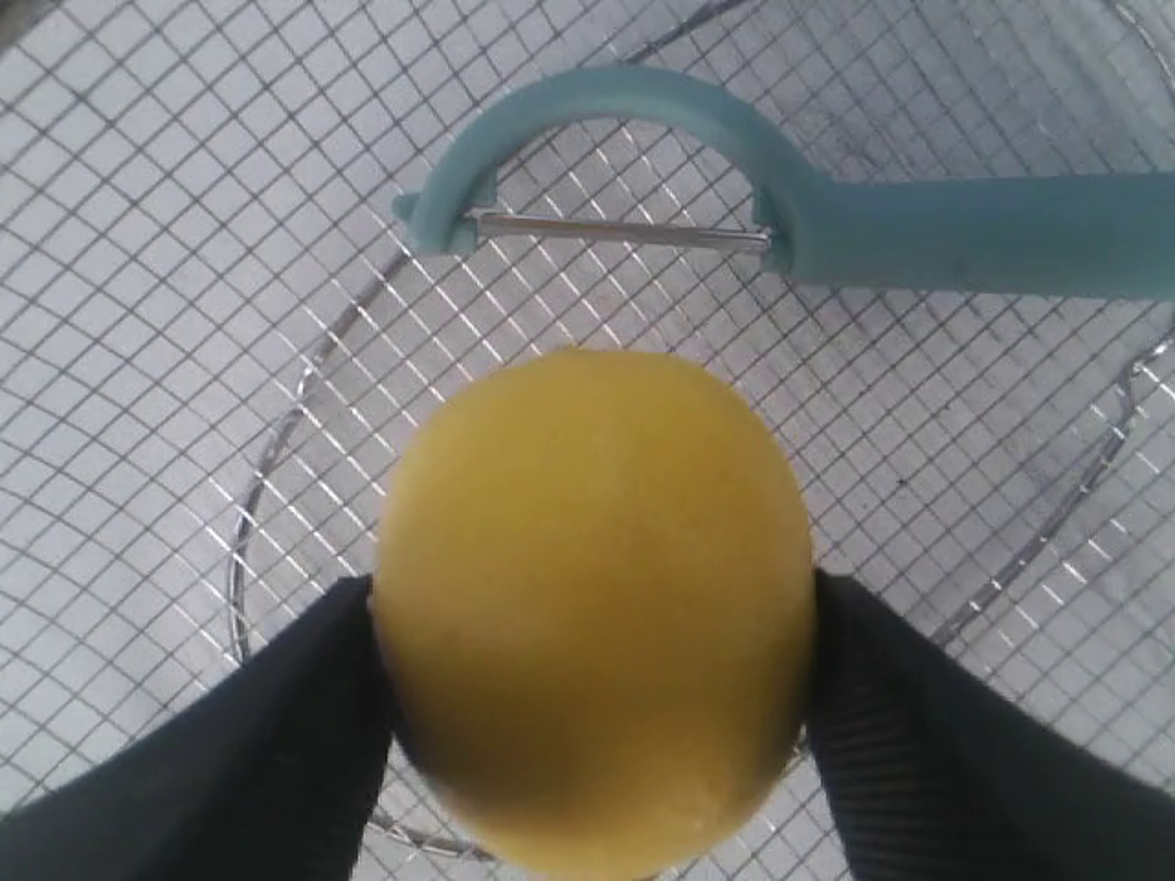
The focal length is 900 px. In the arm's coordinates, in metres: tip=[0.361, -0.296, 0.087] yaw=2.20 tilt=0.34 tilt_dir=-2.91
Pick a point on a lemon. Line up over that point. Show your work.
Lemon: at (597, 595)
Where the gripper would land: (597, 640)
Gap right in the picture: about -0.005 m
Gap up in the picture: about 0.012 m
Picture right, in the arm's axes = (cos(yaw), sin(yaw)) = (cos(2.20), sin(2.20)) = (-0.589, 0.808)
Picture up, in the arm's axes = (-sin(yaw), cos(yaw)) = (-0.808, -0.589)
Move = gap right * picture right + gap up * picture up = -0.005 * (-0.589, 0.808) + 0.012 * (-0.808, -0.589) = (-0.007, -0.011) m
Target = tip + move = (0.361, -0.296) + (-0.007, -0.011) = (0.354, -0.307) m
Distance to move = sqrt((-0.007)^2 + (-0.011)^2) = 0.013 m
Lined up before the move (within 0.02 m)? 0.013 < 0.02, so yes
